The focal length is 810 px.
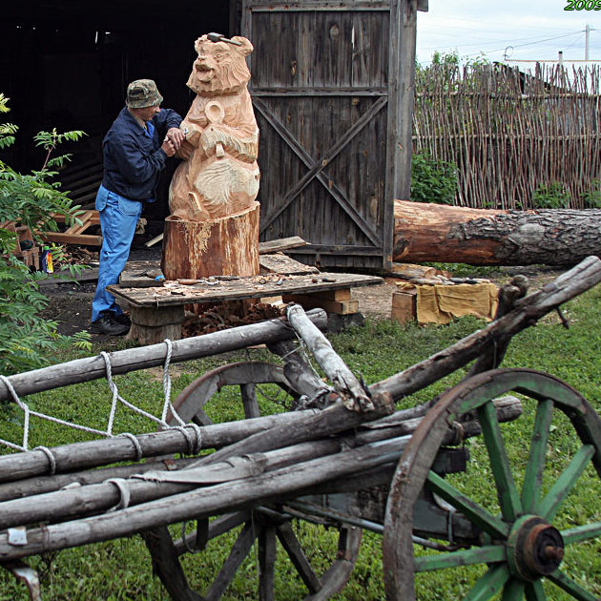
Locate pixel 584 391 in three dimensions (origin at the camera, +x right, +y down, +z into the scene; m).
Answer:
(1.87, 0.60, 5.31)

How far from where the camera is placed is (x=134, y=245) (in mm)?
11402

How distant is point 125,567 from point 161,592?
25cm

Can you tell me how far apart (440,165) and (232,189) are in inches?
214

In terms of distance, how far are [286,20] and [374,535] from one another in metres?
6.26

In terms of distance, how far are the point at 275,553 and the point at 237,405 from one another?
78.8 inches

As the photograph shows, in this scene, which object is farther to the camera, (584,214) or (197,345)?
(584,214)

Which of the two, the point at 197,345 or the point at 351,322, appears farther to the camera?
the point at 351,322

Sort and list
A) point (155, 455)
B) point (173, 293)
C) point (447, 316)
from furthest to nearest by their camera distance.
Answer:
point (447, 316) → point (173, 293) → point (155, 455)

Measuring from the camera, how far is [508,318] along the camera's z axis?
2.69 metres

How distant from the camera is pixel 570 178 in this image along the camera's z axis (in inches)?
469

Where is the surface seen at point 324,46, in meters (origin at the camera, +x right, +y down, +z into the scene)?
(0.26, -2.68, 8.50)

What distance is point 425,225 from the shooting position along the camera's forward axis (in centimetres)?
886

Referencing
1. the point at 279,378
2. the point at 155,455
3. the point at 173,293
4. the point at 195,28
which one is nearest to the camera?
the point at 155,455

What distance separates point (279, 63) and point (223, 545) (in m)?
6.15

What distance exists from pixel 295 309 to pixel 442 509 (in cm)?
110

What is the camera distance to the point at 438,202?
1138cm

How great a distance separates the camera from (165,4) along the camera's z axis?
12.0 m

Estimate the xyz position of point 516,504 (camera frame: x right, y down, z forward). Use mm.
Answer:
(691, 651, 2584)

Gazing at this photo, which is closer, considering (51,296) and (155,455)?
(155,455)

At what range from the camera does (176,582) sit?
2.90m

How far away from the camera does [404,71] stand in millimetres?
9296

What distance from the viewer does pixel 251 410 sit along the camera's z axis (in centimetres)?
348
